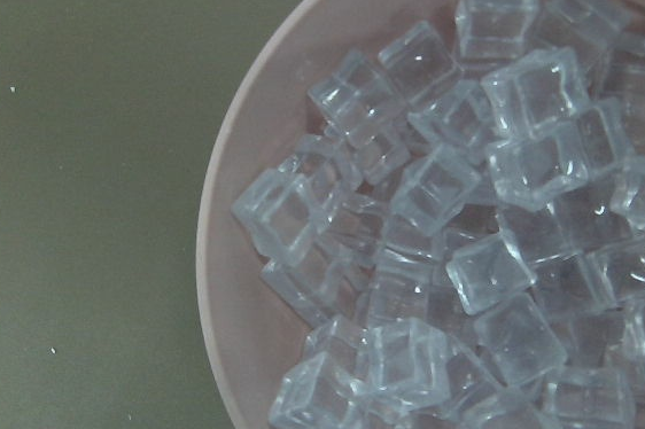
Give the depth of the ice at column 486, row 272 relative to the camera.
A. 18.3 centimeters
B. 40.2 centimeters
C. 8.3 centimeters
A
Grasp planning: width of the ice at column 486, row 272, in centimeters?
2.4 centimeters.
